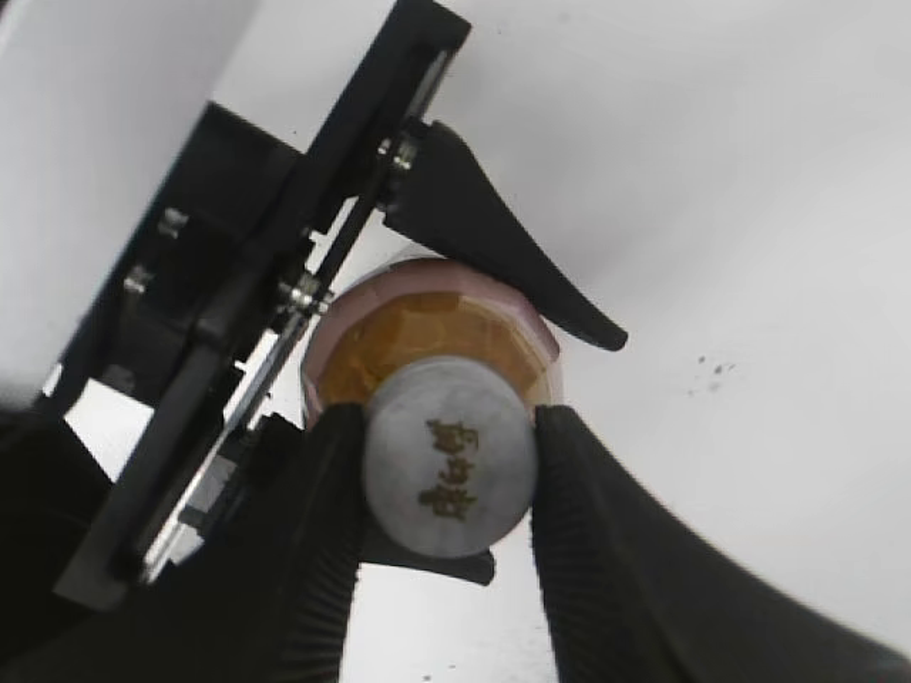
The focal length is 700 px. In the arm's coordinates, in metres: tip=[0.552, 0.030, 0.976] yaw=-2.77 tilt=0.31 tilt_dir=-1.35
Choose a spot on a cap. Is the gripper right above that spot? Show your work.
Cap: at (450, 478)
Spot straight below the gripper: (452, 461)
Offset right in the image: about -0.002 m
Offset up in the image: about 0.003 m
Image right, in the arm's axes = (cos(yaw), sin(yaw)) = (cos(-2.77), sin(-2.77)) = (-0.932, -0.363)
Image up, in the arm's axes = (-sin(yaw), cos(yaw)) = (0.363, -0.932)
Move = offset right * image right + offset up * image up = -0.002 * (-0.932, -0.363) + 0.003 * (0.363, -0.932) = (0.003, -0.002) m
Goal = tip + move = (0.552, 0.030) + (0.003, -0.002) = (0.555, 0.028) m
Length of the move = sqrt(0.003^2 + (-0.002)^2) = 0.004 m
Lined up (within 0.02 m)? 0.004 < 0.02, so yes
